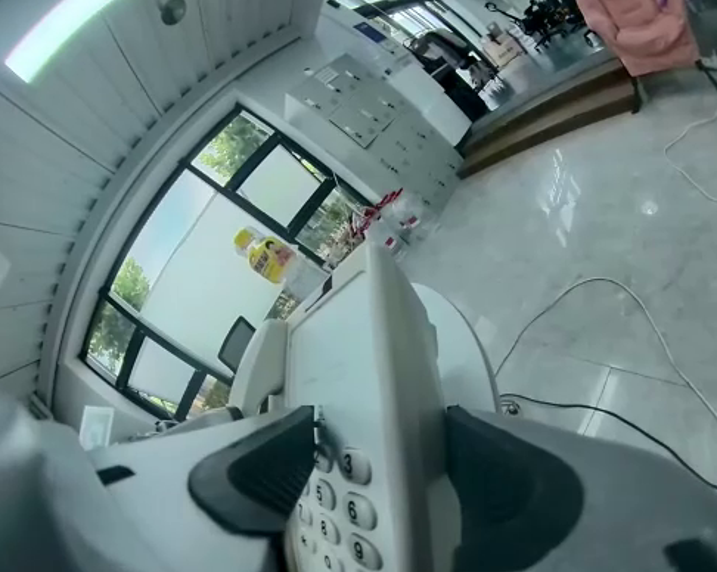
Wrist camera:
please estimate depth for the spot at x=171, y=264
(in meters) Return JSON.
=> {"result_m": 2.13}
please estimate depth for the spot at x=177, y=285
(in meters) Return JSON.
=> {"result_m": 2.15}
please estimate depth for the spot at x=242, y=217
(in meters) Return JSON.
=> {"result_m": 2.35}
please estimate depth for the spot at x=176, y=308
(in meters) Return JSON.
=> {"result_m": 2.14}
please estimate depth for the spot at x=232, y=353
(in meters) Return JSON.
=> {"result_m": 1.86}
please estimate depth for the spot at x=275, y=300
(in meters) Return JSON.
=> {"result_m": 2.48}
how far away is the spot at x=177, y=285 from the spot at x=232, y=353
(in meters) Return JSON.
=> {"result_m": 1.11}
What's the distance to the spot at x=472, y=115 from the camera position? (in meters) Return JSON.
=> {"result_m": 2.24}
